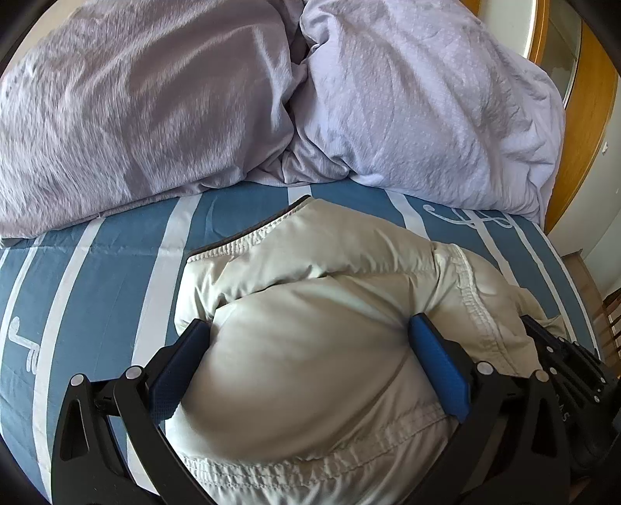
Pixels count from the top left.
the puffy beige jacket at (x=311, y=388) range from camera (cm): 8.7
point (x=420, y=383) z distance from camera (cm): 9.1
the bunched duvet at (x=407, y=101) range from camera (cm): 19.9
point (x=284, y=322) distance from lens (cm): 9.6
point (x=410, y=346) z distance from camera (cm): 10.6
